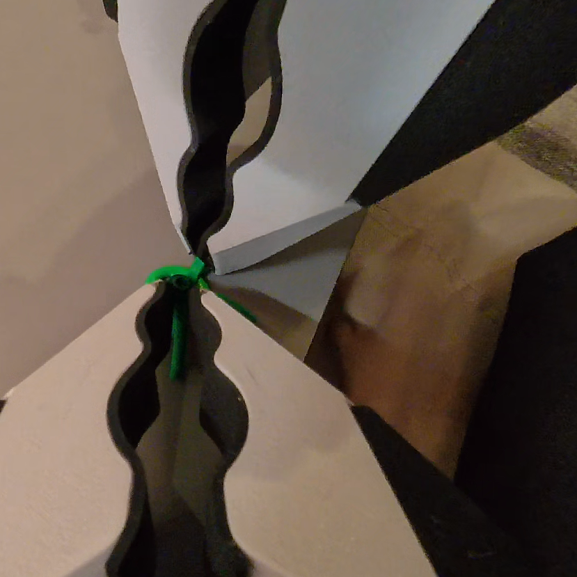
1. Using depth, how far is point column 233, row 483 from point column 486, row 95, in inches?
About 2.5 in, straight-line.
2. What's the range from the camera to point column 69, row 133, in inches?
Approximately 6.6 in.
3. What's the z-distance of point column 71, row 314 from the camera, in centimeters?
I'd say 14.3 cm.
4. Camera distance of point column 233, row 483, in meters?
It's 0.078 m away.
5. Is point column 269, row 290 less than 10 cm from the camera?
No
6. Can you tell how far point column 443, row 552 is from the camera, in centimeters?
Around 7.2 cm.
